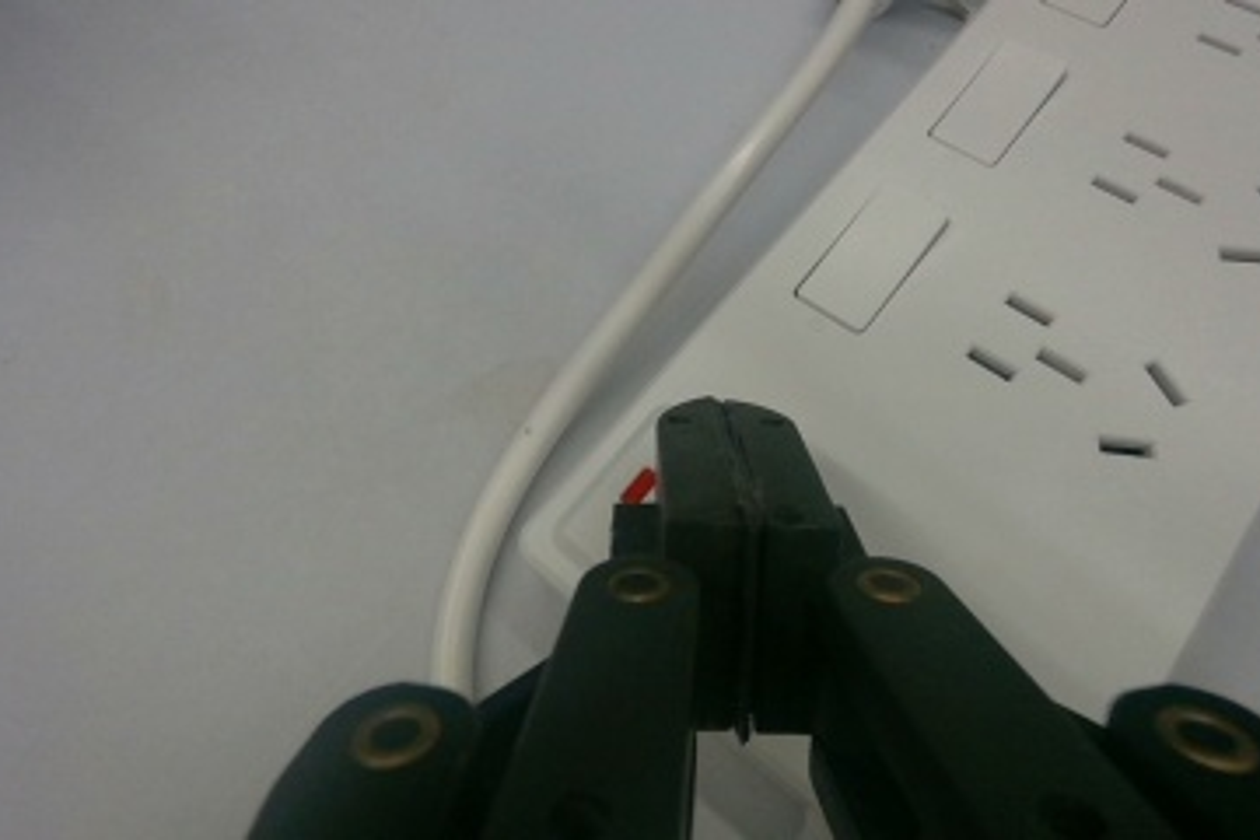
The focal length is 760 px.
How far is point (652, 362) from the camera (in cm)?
15.4
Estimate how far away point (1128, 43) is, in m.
0.148
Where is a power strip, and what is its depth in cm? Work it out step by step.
Pixel: (1044, 320)
Edge pixels: (840, 174), (1240, 530)
Apparent size = sqrt((1240 - 840)**2 + (530 - 174)**2) = 535 px
Real size ~ 8.5 cm
Distance = focal length * real size / apparent size = 760 * 8.5 / 535 = 12.1 cm
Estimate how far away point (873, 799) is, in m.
0.061
